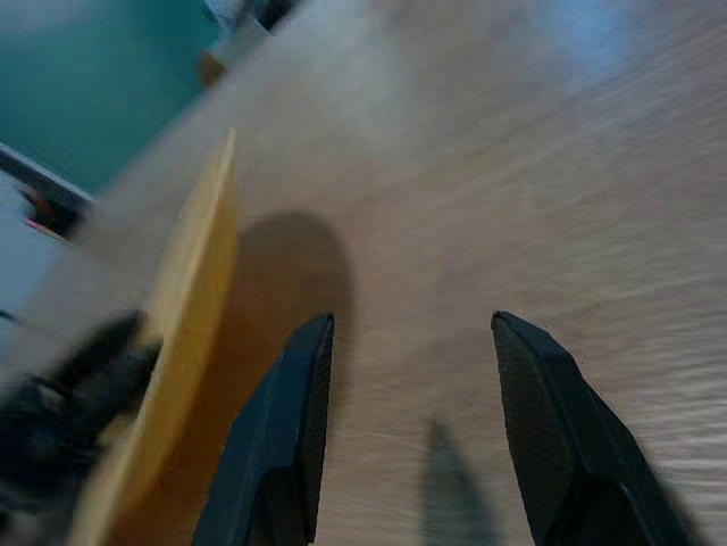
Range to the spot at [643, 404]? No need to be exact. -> 10 cm.
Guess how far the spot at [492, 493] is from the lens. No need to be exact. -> 12 cm.
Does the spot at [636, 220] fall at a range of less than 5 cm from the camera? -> No.
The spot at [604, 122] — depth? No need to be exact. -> 15 cm.
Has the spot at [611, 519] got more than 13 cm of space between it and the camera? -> No.
